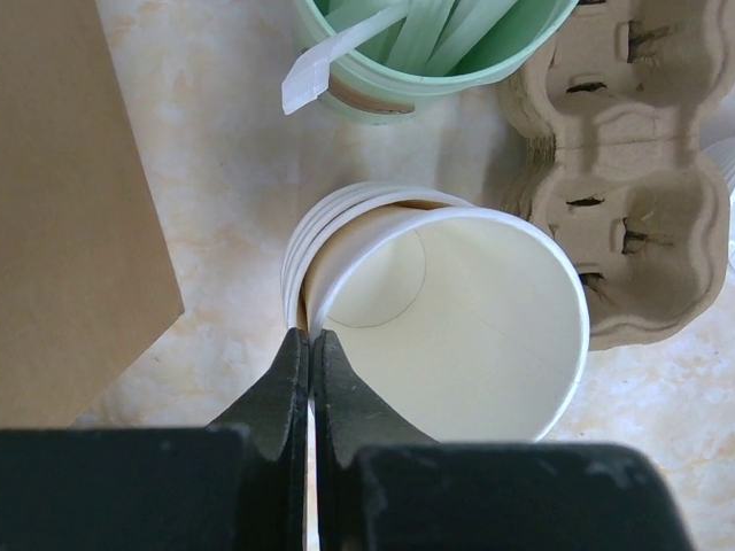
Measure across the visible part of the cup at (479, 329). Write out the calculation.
Actual size ≈ 9.3 cm
Edges: (338, 216), (568, 401)
Size in pixels = √((568 - 338)² + (401 - 216)²) = 295 px
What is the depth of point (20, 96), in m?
0.200
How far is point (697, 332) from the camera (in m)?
0.348
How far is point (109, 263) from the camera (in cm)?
25.2
